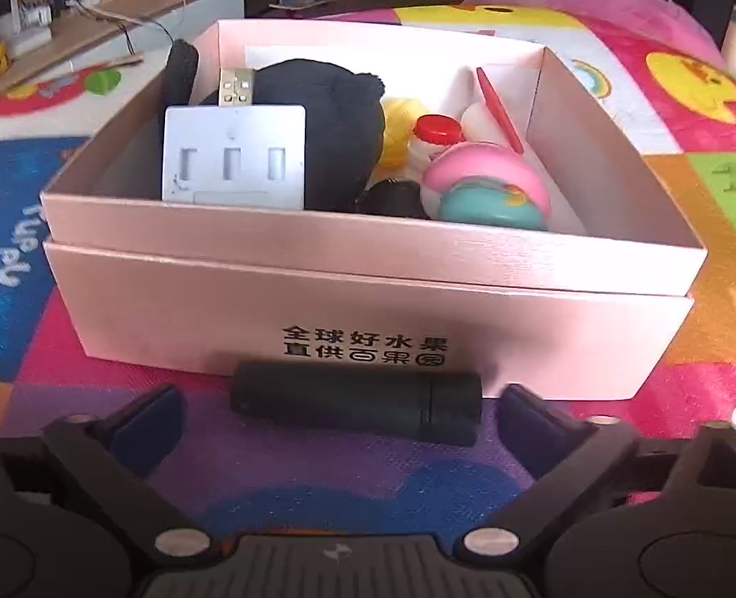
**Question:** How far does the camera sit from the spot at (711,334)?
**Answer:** 20.5cm.

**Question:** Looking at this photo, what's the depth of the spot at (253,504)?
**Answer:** 13.7cm.

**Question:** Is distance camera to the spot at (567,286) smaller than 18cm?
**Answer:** Yes.

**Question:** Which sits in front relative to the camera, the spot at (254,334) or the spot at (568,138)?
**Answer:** The spot at (254,334).

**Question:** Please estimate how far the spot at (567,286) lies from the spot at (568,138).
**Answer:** 13.2cm.

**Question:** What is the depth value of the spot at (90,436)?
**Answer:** 8.5cm.

